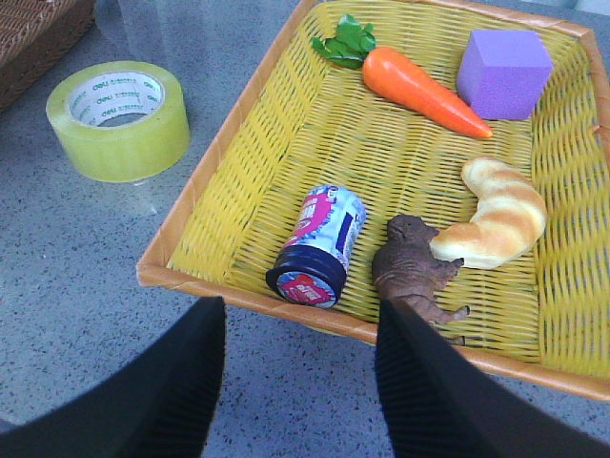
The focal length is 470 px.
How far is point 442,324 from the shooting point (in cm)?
31.3

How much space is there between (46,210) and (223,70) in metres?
0.23

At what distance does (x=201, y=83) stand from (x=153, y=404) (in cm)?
46.7

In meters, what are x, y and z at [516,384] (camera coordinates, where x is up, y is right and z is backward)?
(-0.107, 0.138, -0.305)

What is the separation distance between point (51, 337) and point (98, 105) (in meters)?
0.22

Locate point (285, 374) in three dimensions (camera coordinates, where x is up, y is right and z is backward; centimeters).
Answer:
(-10.1, -1.1, -30.3)

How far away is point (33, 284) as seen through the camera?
13.27 inches

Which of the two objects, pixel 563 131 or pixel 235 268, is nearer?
pixel 235 268

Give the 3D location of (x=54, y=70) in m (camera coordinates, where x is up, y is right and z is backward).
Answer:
(0.154, -0.258, -0.494)

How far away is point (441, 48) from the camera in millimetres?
496

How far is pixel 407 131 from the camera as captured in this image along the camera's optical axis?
17.45 inches

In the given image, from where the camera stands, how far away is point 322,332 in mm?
321

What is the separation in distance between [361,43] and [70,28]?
30.7cm

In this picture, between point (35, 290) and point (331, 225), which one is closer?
point (331, 225)

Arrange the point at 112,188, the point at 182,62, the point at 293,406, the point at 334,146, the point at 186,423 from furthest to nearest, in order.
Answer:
the point at 182,62
the point at 334,146
the point at 112,188
the point at 293,406
the point at 186,423

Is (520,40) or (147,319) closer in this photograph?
(147,319)

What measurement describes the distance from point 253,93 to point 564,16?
46.5 centimetres

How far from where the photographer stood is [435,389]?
7.6 centimetres

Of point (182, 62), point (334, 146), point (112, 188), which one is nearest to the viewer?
point (112, 188)

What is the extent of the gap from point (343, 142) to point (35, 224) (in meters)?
0.26

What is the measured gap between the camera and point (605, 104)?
38.8 cm

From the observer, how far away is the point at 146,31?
1.802 ft

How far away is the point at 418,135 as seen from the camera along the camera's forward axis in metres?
0.44
